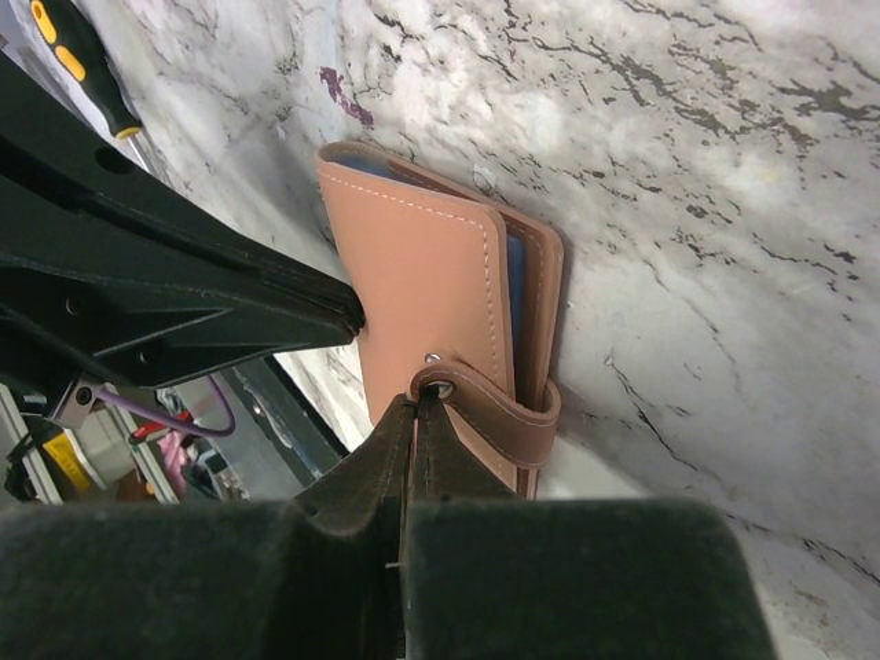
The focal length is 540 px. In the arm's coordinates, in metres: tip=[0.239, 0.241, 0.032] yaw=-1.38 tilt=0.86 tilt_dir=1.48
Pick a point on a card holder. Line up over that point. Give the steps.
Card holder: pixel (420, 239)
Where the gripper would land: (478, 369)
Offset right in the picture ≈ -0.005 m
Offset up in the picture ≈ 0.047 m
Picture right, in the arm's axes = (cos(yaw), sin(yaw)) = (cos(-1.38), sin(-1.38)) = (0.190, -0.982)
Picture up, in the arm's axes = (-sin(yaw), cos(yaw)) = (0.982, 0.190)
Move = offset right · picture right + offset up · picture up = -0.005 · (0.190, -0.982) + 0.047 · (0.982, 0.190) = (0.045, 0.014) m
New position = tip + move = (0.239, 0.241) + (0.045, 0.014) = (0.284, 0.255) m
Length of the move = √(0.045² + 0.014²) = 0.047 m
Already lined up (within 0.02 m)? 0.047 ≥ 0.02, so no
